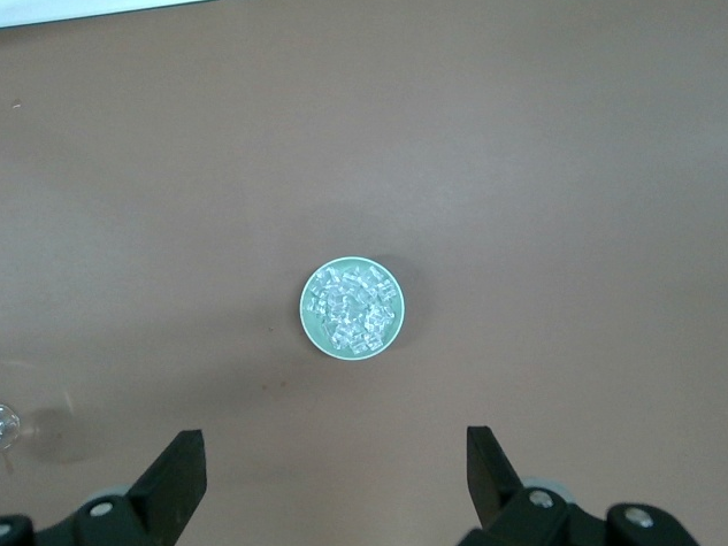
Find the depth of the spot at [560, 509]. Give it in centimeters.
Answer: 9.9 centimeters
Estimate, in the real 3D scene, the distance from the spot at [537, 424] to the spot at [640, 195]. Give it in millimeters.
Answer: 354 millimeters
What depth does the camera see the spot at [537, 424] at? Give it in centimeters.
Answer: 63.7 centimeters
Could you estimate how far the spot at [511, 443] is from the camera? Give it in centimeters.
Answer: 63.9 centimeters
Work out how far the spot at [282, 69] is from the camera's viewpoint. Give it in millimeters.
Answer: 601 millimeters
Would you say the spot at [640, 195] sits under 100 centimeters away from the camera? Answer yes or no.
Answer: yes
